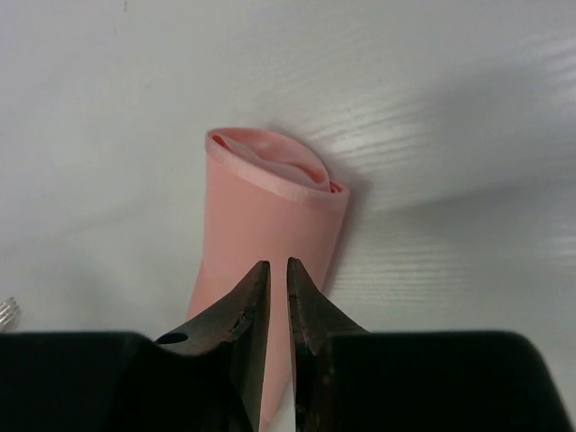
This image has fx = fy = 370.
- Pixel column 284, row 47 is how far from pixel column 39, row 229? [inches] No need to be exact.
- Roughly 13 inches
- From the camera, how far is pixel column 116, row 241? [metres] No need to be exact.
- Roughly 0.31 metres
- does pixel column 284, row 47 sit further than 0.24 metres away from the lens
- No
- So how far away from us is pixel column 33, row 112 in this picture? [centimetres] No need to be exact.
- Roughly 32 centimetres
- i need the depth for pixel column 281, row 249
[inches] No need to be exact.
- Roughly 7 inches
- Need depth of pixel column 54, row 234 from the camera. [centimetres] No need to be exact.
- Roughly 36 centimetres
